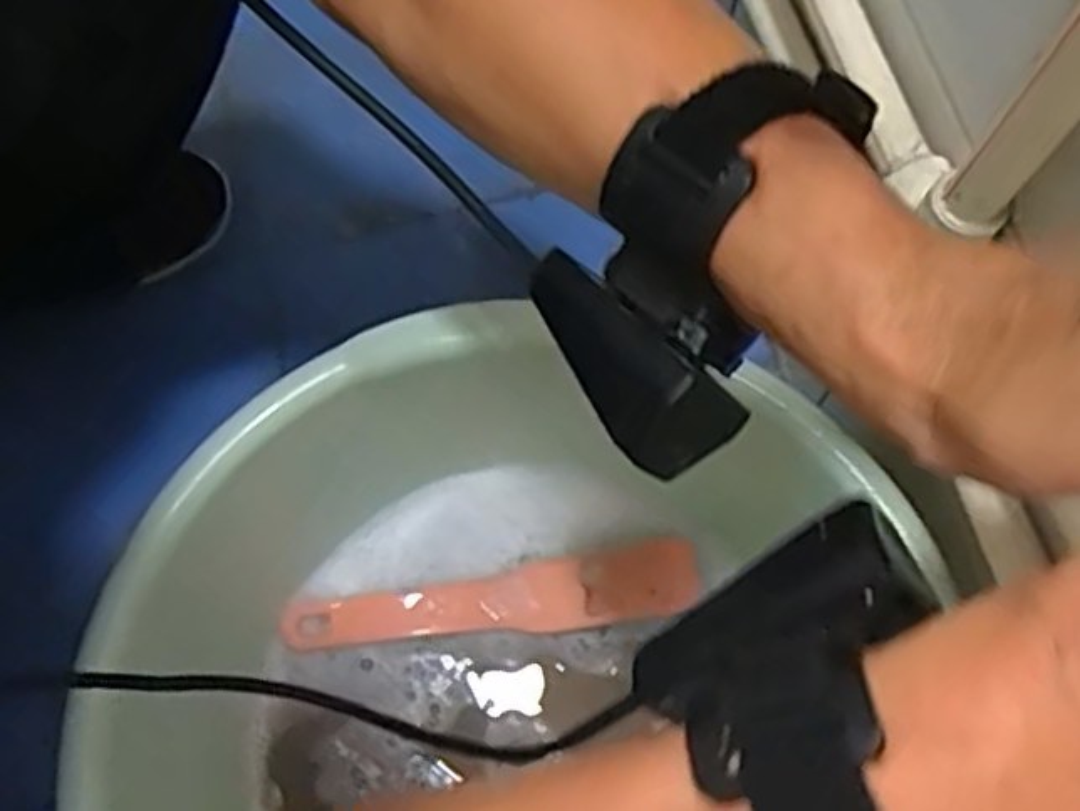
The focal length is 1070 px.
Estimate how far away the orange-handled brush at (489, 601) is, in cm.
58.1
